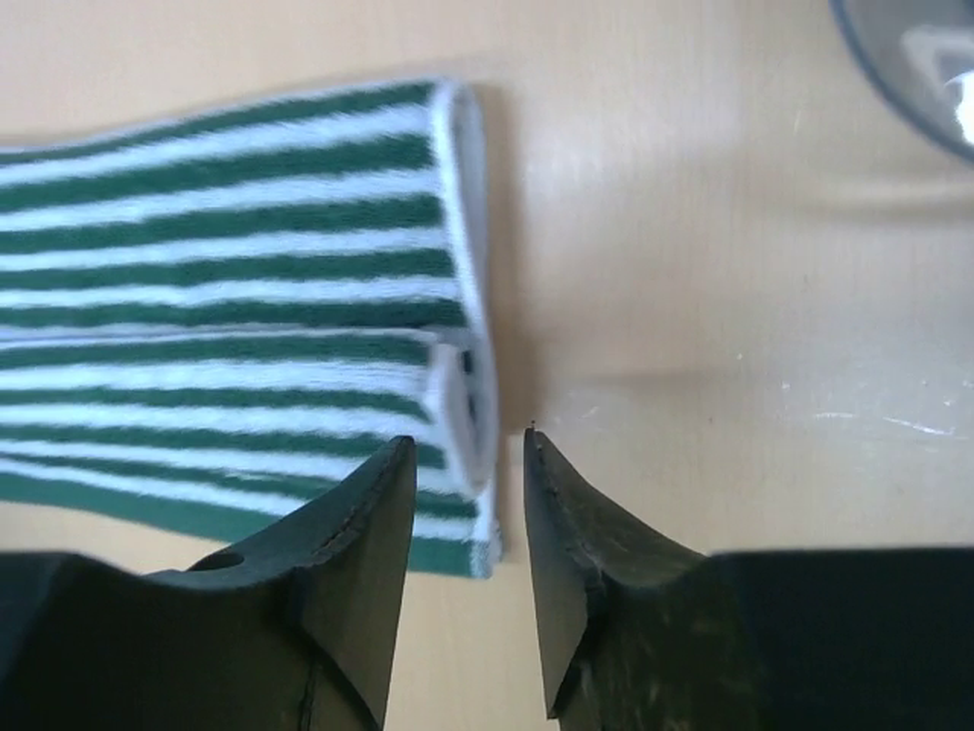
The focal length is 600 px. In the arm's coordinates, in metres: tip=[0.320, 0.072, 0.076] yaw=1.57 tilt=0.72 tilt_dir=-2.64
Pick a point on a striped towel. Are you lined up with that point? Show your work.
Striped towel: at (241, 288)
Going straight down, the gripper lands at: (540, 386)
Gap right in the picture ≈ -0.109 m
Gap up in the picture ≈ 0.030 m
Picture right, in the arm's axes = (cos(yaw), sin(yaw)) = (cos(1.57), sin(1.57)) = (0.001, 1.000)
Picture up, in the arm's axes = (-sin(yaw), cos(yaw)) = (-1.000, 0.001)
Move = gap right × picture right + gap up × picture up = -0.109 × (0.001, 1.000) + 0.030 × (-1.000, 0.001) = (-0.030, -0.109) m
Goal = tip + move = (0.320, 0.072) + (-0.030, -0.109) = (0.290, -0.037) m
Length of the move = √((-0.030)² + (-0.109)²) = 0.113 m
Lined up (within 0.02 m)? 0.113 ≥ 0.02, so no
